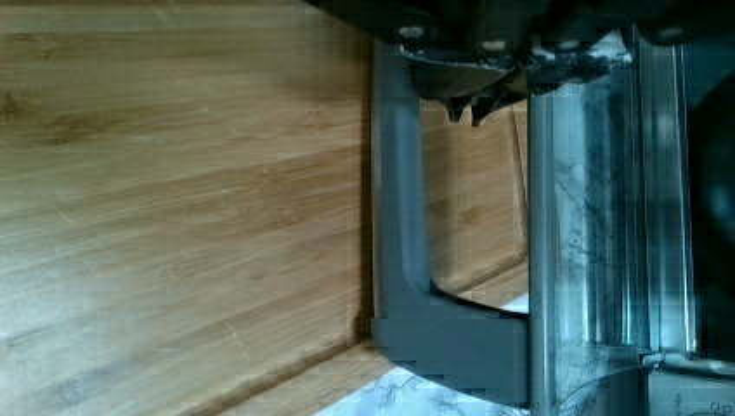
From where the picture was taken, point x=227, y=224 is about 165 mm away.
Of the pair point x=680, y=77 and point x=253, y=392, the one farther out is point x=680, y=77.
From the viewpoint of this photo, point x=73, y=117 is 141 mm away.
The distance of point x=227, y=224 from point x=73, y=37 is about 65 mm.
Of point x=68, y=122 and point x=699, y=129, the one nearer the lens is point x=68, y=122.
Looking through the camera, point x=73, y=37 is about 143 mm away.
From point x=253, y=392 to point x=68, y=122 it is 94 mm.
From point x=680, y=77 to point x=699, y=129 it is 33 mm.
